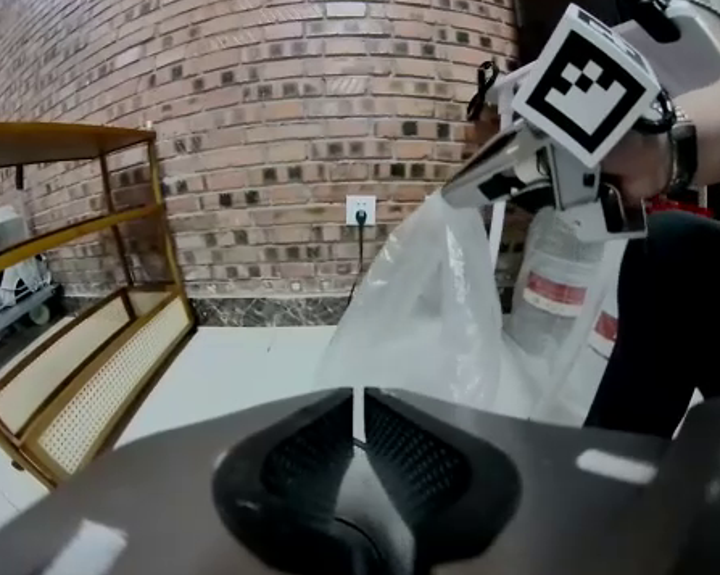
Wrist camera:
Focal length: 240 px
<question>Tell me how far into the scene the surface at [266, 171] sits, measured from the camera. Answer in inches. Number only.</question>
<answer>24.3</answer>
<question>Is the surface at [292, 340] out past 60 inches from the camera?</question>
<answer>no</answer>
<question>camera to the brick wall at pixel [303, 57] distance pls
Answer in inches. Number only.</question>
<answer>19.1</answer>
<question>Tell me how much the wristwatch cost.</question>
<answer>The photo doesn't show what the watch cost, so I can't tell.</answer>
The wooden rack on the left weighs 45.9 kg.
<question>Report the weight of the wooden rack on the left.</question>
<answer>The wooden rack weighs 45.9 kg.</answer>
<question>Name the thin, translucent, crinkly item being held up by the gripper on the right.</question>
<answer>A plastic bag</answer>
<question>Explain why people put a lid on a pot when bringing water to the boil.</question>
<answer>A lid traps heat and steam, so the water boils sooner.</answer>
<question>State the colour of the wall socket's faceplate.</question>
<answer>The socket's faceplate is white.</answer>
